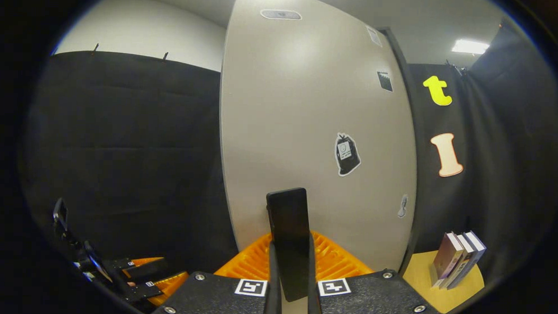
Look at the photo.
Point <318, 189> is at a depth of six inches.
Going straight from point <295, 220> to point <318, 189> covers two inches.
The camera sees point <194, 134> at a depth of nineteen inches.
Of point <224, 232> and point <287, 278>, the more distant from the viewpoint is point <224, 232>.
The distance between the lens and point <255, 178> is five inches.
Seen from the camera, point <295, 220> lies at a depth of five inches.
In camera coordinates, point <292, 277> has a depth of five inches.
